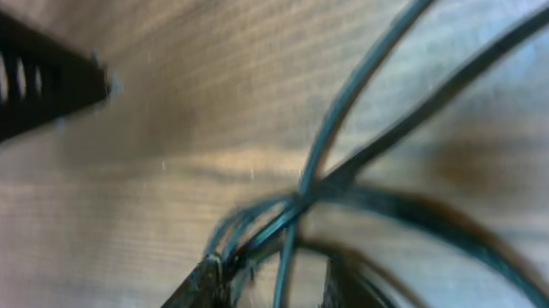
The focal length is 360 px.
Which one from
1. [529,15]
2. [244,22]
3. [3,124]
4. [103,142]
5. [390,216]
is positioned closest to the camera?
[3,124]

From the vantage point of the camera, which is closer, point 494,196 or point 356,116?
point 494,196

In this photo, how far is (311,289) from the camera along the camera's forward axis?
0.515 ft

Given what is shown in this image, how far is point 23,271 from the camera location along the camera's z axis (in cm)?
27.1

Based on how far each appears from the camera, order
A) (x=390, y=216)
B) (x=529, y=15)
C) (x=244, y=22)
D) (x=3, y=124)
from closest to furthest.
1. (x=3, y=124)
2. (x=529, y=15)
3. (x=390, y=216)
4. (x=244, y=22)

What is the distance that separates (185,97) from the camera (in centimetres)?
18.1

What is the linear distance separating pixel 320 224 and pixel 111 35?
0.157m

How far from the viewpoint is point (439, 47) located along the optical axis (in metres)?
0.123

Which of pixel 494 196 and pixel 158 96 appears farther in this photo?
pixel 158 96

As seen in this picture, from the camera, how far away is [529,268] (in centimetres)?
11.7

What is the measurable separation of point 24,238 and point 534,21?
1.067 feet

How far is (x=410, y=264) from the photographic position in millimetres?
136

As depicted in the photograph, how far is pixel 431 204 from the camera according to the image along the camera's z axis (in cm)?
13.0

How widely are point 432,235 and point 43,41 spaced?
14.4 cm

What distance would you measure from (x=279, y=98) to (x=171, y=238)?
0.322 ft

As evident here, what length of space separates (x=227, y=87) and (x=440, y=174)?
99 mm

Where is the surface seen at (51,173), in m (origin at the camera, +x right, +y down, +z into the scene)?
(-0.150, 0.013, 0.243)

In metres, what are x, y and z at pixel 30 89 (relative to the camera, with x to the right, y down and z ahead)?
(-0.071, -0.019, 0.104)

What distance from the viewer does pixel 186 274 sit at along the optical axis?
0.191m

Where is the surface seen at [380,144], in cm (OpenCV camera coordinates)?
(4.1, -0.4, 13.7)

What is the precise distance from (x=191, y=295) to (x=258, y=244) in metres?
0.099

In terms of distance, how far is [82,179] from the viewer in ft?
0.744

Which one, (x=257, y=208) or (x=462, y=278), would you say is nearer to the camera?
(x=462, y=278)
